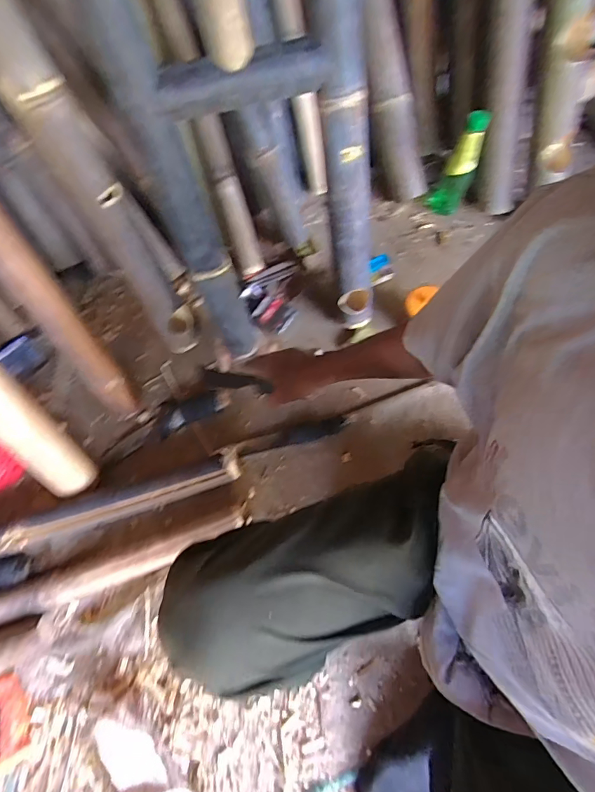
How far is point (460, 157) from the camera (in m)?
0.851
